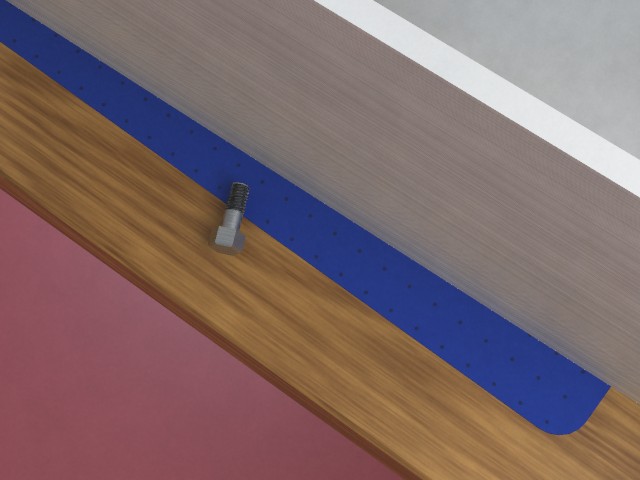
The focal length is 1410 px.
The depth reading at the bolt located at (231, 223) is 57.4 cm.
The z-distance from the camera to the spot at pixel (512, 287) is 53.4 cm.
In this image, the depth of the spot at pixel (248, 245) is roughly 58.2 cm.
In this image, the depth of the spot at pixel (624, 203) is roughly 41.4 cm.
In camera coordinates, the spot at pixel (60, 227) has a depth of 60.5 cm.
